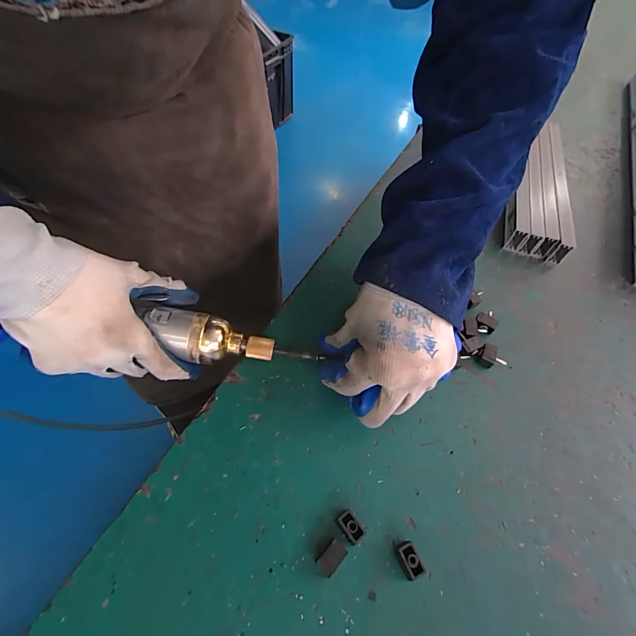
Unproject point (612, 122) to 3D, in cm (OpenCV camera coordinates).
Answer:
(49.5, -32.8, 58.1)

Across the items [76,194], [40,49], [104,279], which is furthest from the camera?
[76,194]

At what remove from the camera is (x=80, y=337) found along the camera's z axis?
0.229 metres

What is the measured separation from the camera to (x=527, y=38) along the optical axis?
20.8 cm

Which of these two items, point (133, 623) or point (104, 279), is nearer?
point (133, 623)

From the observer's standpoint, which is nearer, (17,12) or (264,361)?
(17,12)

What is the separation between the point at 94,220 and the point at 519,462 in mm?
481

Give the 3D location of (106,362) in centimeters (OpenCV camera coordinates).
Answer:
(-14.9, 3.1, 24.3)

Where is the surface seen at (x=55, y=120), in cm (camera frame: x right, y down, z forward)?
(-21.6, -16.3, 28.5)

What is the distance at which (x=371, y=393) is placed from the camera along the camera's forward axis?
9.23 inches

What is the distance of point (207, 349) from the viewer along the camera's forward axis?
0.279 meters

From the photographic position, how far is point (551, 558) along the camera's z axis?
231 millimetres

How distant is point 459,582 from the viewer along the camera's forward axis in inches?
8.65

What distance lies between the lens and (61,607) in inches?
7.84

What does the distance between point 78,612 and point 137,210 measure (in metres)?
0.351

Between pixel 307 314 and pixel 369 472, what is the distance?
0.144 m

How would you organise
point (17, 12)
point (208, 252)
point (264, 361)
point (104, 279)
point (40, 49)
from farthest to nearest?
point (208, 252) > point (264, 361) > point (104, 279) > point (40, 49) > point (17, 12)

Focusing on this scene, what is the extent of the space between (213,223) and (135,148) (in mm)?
140

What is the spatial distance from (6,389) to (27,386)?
0.050 meters

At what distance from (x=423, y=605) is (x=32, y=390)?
1.311m

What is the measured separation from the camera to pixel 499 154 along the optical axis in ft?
0.731

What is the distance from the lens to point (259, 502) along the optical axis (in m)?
0.237

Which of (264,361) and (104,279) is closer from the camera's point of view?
(104,279)
